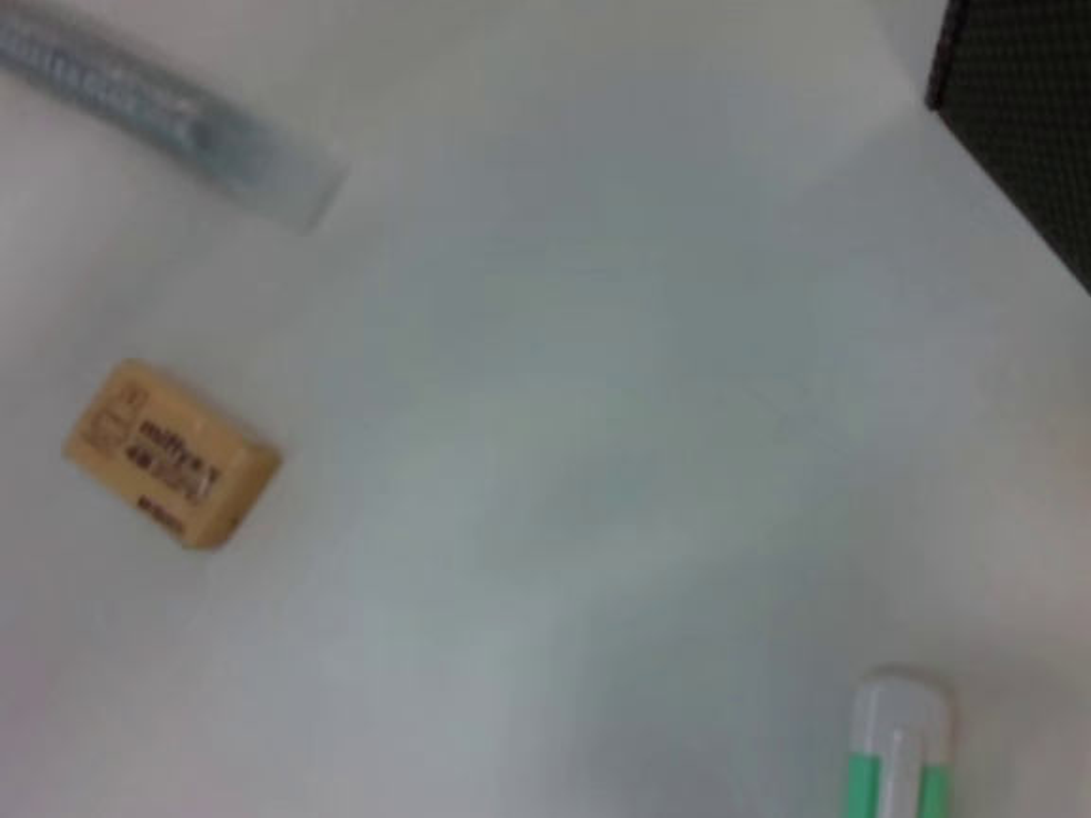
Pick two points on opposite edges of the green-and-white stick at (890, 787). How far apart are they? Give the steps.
Actual span ≈ 1.6 cm
Edges: (847, 784), (949, 793)
Span in the image = √((949 - 847)² + (793 - 784)²) = 102 px
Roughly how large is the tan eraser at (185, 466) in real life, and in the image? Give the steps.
Actual span ≈ 3.4 cm
Edges: (90, 399), (248, 511)
Span in the image = √((248 - 90)² + (511 - 399)²) = 194 px
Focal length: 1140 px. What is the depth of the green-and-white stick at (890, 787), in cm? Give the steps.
Distance = focal length · actual span / span in the image = 1140 · 1.6 / 102 = 17.9 cm
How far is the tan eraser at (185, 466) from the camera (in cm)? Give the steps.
Distance = focal length · actual span / span in the image = 1140 · 3.4 / 194 = 20.0 cm
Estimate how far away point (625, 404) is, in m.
0.205
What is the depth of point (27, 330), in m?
0.224
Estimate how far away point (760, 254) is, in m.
0.204
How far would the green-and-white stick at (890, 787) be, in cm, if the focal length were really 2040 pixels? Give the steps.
Distance = focal length · actual span / span in the image = 2040 · 1.6 / 102 = 32.0 cm
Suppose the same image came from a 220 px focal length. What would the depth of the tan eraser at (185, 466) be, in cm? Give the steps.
Distance = focal length · actual span / span in the image = 220 · 3.4 / 194 = 3.9 cm
